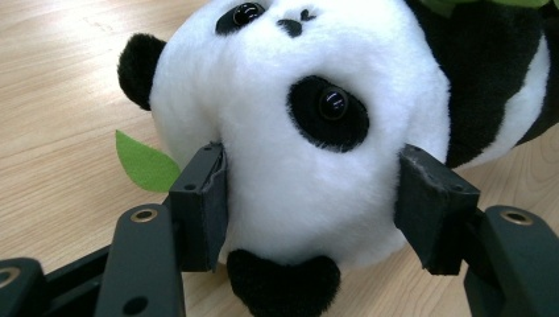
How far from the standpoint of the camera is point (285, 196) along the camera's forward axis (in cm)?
9.4

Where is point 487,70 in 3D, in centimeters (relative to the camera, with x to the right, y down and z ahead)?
(7.3, -3.1, 10.0)

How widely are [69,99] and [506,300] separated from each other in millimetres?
232

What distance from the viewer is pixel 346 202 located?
93 millimetres

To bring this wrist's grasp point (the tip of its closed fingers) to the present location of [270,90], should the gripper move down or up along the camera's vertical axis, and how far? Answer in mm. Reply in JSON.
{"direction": "up", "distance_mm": 29}

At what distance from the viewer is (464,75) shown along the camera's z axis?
0.334ft

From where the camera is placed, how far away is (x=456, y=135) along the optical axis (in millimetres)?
110

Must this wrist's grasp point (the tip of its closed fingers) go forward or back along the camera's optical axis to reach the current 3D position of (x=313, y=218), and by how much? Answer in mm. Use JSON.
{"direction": "back", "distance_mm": 20}

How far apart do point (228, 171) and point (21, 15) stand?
0.258m

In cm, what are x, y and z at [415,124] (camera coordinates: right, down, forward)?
(4.6, -1.1, 9.6)

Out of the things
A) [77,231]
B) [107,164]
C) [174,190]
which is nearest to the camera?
[174,190]

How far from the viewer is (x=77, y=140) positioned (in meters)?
0.169

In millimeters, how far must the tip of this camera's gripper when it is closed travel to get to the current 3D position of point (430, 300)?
104

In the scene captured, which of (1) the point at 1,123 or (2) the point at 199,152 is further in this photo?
(1) the point at 1,123

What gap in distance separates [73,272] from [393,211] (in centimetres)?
8.7

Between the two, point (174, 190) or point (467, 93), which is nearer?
point (174, 190)

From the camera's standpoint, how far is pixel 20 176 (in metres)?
0.151

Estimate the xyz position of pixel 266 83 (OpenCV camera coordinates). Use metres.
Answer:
(-0.004, -0.023, 0.090)

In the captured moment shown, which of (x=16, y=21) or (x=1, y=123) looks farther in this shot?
(x=16, y=21)

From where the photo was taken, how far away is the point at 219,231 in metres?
0.084

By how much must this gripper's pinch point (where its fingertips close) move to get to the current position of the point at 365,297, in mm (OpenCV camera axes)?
(34, 63, 32)

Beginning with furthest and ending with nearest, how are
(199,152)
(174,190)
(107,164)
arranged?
1. (107,164)
2. (199,152)
3. (174,190)

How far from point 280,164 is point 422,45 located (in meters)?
0.063

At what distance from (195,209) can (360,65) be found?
6.6 cm

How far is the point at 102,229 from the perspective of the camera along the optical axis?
5.61 inches

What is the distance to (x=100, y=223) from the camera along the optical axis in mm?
144

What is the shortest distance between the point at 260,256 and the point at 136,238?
0.168ft
